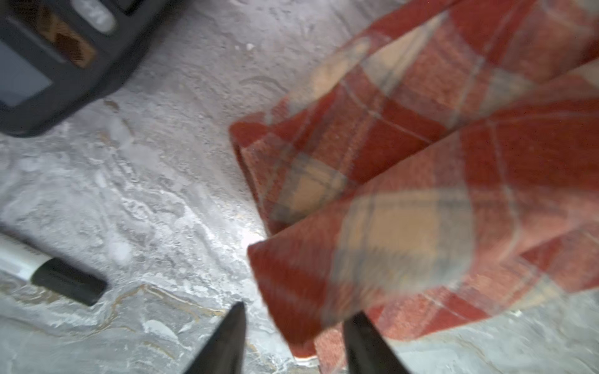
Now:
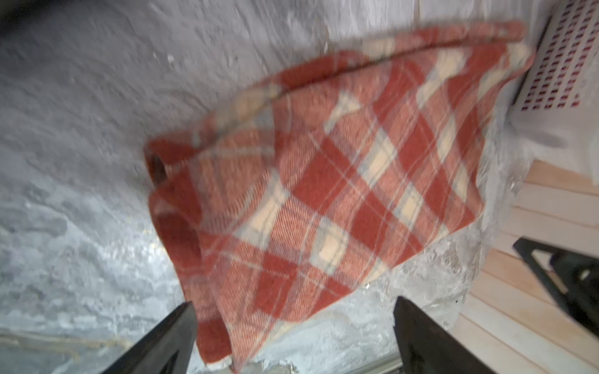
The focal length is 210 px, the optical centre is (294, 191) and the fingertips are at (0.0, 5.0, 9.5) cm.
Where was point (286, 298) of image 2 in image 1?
[382, 308]
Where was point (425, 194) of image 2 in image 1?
out of view
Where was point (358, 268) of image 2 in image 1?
[503, 286]
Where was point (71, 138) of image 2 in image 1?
[183, 135]
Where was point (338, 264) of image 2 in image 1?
[466, 277]
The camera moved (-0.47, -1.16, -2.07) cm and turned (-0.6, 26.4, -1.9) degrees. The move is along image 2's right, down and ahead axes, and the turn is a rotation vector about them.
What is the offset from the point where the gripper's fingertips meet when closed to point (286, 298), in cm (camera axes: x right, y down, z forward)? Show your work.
Same point in image 1: (382, 308)
Lens distortion: small
Without the rotation = (382, 308) rotated by (0.6, -26.4, 1.9) degrees = (277, 298)
Shift in x = 277 - 286 = -9 px, too small to triangulate
Depth by eye ≈ 16.8 cm
Right of the camera ≈ -0.6 cm
Down from the camera ≈ 8.1 cm
From the fingertips = (right, down, depth) - fingertips = (-0.6, 8.1, 16.8) - (0.0, 5.0, 9.5) = (-0.6, 3.1, 7.3) cm
Would the fingertips close on that exact spot? no
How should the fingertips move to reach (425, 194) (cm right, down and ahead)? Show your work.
Same point in image 1: out of view, so can't triangulate
Depth by eye ≈ 26.5 cm
Right of the camera = (x - centre x) * depth / focal length = (425 - 294) * 26.5 / 210 = 16.5 cm
Down from the camera = (y - centre y) * depth / focal length = (194 - 191) * 26.5 / 210 = 0.4 cm
From the fingertips = (right, down, depth) - fingertips = (16.5, 0.4, 26.5) - (0.0, 5.0, 9.5) = (16.5, -4.6, 17.0) cm
Would the fingertips close on that exact spot? no
